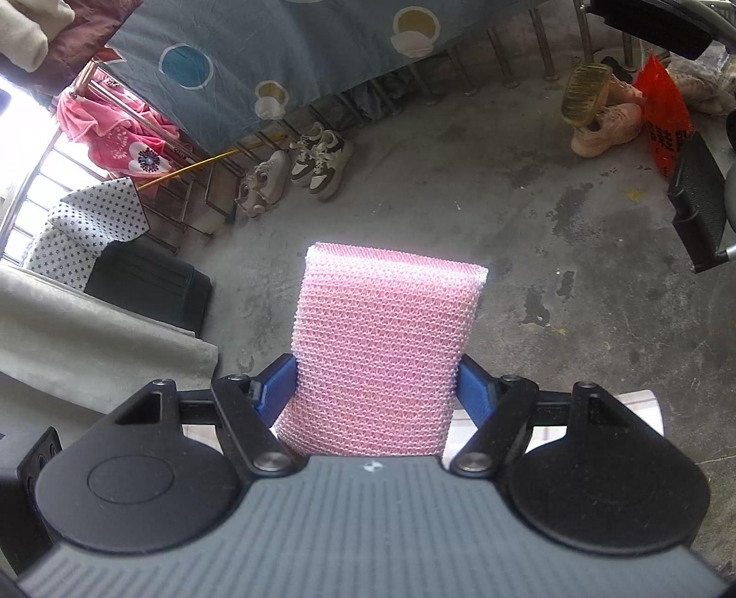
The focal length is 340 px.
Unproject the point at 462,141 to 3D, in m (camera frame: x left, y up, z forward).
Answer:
(-0.299, 0.478, 1.014)

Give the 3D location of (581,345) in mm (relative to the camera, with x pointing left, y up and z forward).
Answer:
(-462, -121, 649)

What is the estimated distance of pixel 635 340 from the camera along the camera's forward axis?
0.59 m

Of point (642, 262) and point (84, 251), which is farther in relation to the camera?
point (84, 251)

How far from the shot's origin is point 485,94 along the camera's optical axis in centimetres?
104.5

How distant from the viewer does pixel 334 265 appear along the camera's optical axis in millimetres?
138

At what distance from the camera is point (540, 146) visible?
871 mm

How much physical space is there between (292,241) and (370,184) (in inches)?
15.11

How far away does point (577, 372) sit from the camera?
2.080ft

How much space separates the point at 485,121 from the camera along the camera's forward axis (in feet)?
3.29

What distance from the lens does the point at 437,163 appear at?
3.381 feet

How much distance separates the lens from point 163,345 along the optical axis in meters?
1.13

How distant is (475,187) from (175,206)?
1.82m

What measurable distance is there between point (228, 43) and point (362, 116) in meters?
0.62

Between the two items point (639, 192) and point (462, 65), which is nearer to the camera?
point (639, 192)

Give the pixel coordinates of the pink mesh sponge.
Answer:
[382,350]

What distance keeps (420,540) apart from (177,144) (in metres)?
2.30

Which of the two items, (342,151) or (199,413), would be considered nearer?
(199,413)
